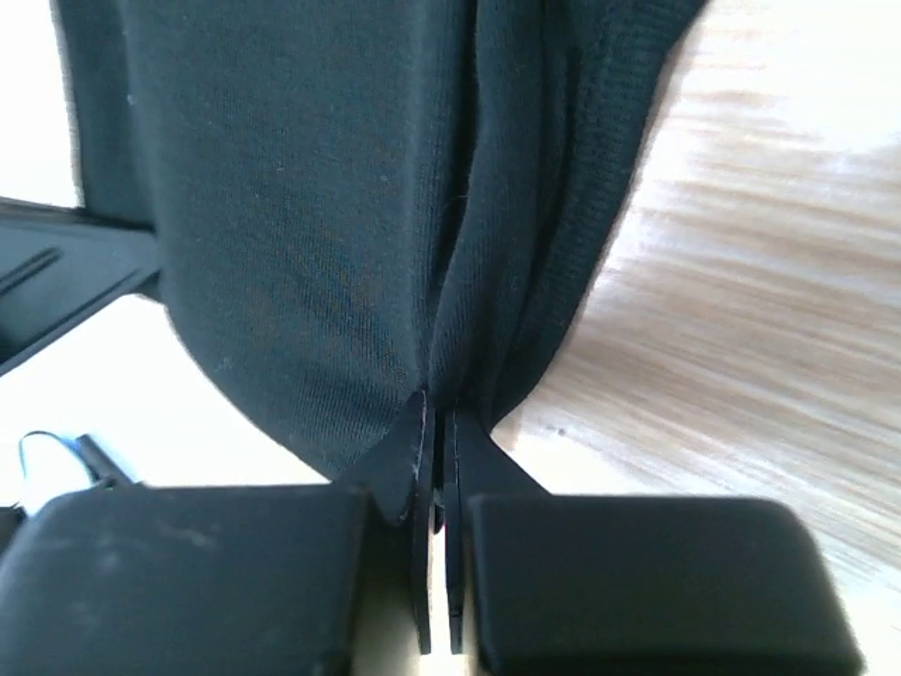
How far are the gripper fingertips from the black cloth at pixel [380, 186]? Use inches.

About 2.3 inches from the black cloth at pixel [380, 186].

